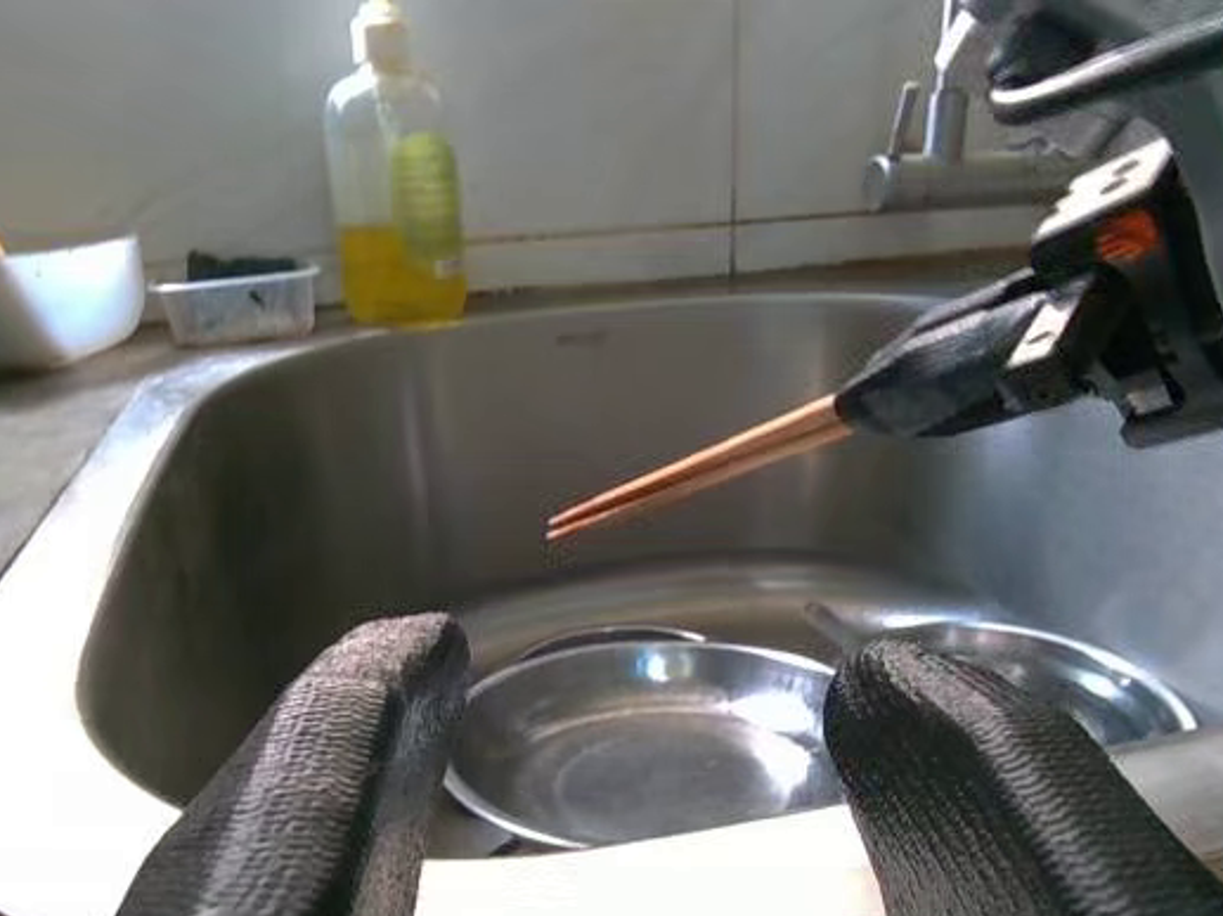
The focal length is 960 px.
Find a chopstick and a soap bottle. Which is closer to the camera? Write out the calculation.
Chopstick: at (805, 427), depth: about 28.1 cm
Soap bottle: at (396, 190), depth: about 50.4 cm
Comparison: 28.1 < 50.4
Closer: chopstick
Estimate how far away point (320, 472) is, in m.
0.486
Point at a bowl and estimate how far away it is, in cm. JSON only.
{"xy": [22, 308], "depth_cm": 43.9}
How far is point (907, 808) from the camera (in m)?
0.087
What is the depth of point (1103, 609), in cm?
48.2
